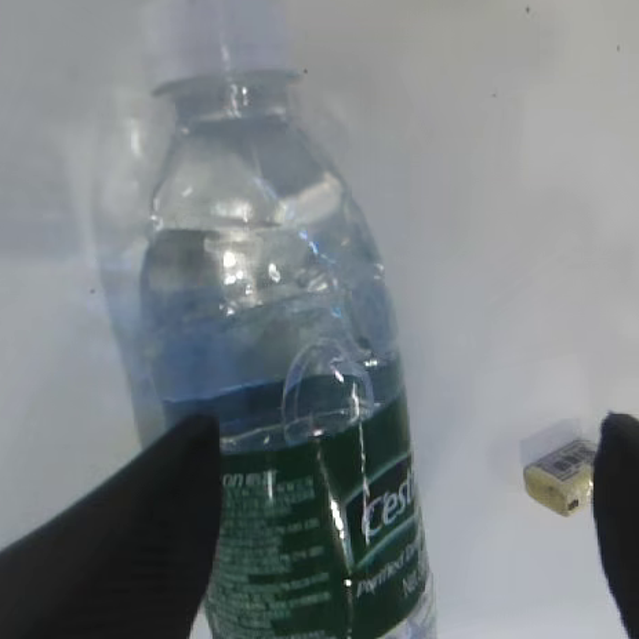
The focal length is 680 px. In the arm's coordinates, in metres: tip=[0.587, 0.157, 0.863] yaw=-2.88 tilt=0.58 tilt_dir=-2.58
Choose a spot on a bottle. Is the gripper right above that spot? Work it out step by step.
Bottle: pixel (268, 329)
Spot straight below the gripper: (324, 402)
Gap right in the picture ≈ -0.009 m
Gap up in the picture ≈ 0.017 m
Picture right, in the arm's axes = (cos(yaw), sin(yaw)) = (cos(-2.88), sin(-2.88)) = (-0.966, -0.259)
Picture up, in the arm's axes = (-sin(yaw), cos(yaw)) = (0.259, -0.966)
Move = gap right × picture right + gap up × picture up = -0.009 × (-0.966, -0.259) + 0.017 × (0.259, -0.966) = (0.013, -0.014) m
New position = tip + move = (0.587, 0.157) + (0.013, -0.014) = (0.600, 0.143) m
Distance to move = √(0.013² + (-0.014)²) = 0.019 m
Lined up (within 0.02 m)? 0.019 < 0.02, so yes
